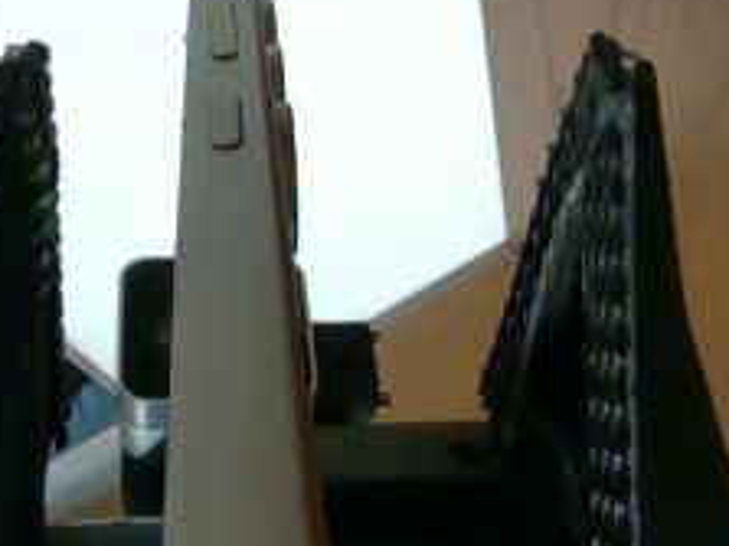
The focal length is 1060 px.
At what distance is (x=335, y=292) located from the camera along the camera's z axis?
0.890 metres

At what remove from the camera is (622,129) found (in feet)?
0.484

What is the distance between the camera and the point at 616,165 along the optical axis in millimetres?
149

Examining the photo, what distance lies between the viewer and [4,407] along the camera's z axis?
0.123 m

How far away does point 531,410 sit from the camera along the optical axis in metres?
0.179

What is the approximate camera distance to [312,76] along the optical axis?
2.096 feet

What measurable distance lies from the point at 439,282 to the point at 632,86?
2.721ft

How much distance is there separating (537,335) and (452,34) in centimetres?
52.7

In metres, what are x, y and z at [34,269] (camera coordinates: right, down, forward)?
(-0.041, 0.000, 0.128)

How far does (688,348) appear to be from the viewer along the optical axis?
14.2 cm

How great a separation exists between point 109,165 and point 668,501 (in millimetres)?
521

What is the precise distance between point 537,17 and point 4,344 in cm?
51.4

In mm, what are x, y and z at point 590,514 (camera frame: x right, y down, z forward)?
(32, 35, 157)

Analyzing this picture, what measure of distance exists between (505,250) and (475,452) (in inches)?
31.29

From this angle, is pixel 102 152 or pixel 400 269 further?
pixel 400 269

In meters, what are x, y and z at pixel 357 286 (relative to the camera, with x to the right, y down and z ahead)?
(-0.008, 0.012, 0.898)

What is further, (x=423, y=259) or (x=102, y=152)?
(x=423, y=259)

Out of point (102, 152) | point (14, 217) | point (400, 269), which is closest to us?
point (14, 217)

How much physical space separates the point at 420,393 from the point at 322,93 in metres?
0.366

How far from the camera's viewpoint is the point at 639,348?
14.1 cm

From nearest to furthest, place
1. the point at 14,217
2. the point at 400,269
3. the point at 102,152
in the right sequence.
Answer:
the point at 14,217, the point at 102,152, the point at 400,269

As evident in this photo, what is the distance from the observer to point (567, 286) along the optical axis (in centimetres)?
16.8
